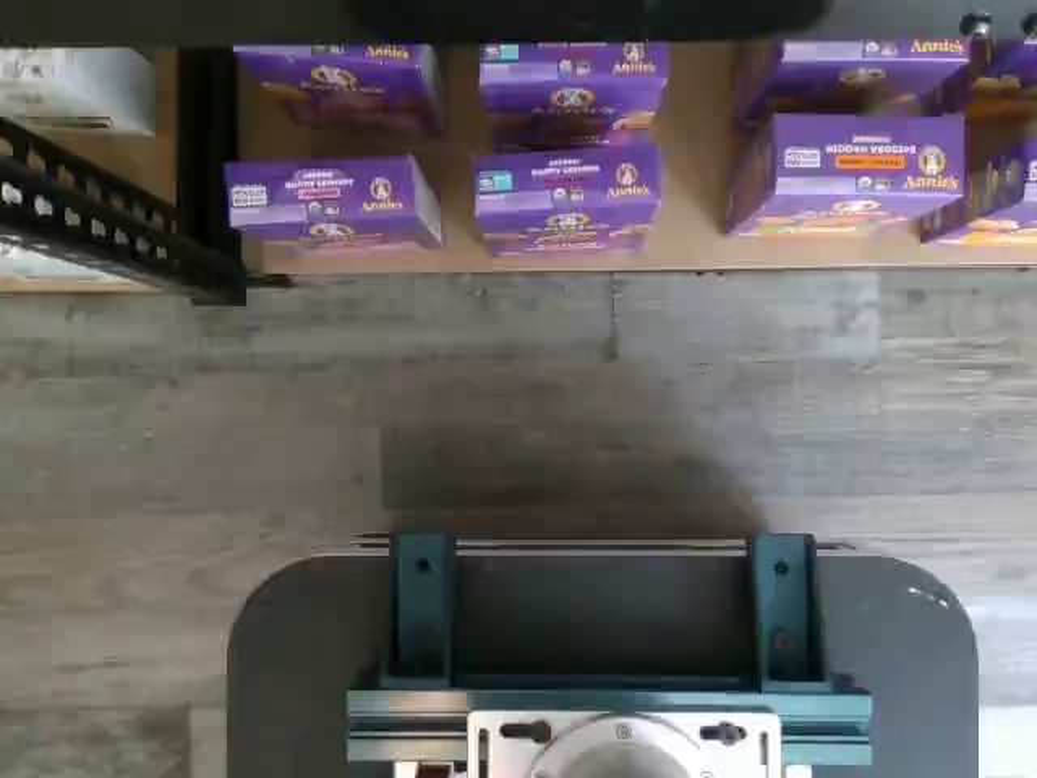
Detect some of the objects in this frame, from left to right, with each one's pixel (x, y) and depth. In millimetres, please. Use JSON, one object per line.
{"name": "white box", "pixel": [102, 89], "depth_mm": 838}
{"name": "purple Annie's box", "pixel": [370, 203], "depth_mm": 740}
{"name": "purple Annie's box", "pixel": [396, 88], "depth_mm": 829}
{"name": "purple Annie's box", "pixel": [535, 96], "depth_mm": 772}
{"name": "purple Annie's box", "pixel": [588, 198], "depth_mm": 736}
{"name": "purple Annie's box", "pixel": [823, 76], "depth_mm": 763}
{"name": "purple Annie's box", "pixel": [830, 175], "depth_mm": 731}
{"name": "purple Annie's box", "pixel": [998, 206], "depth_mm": 777}

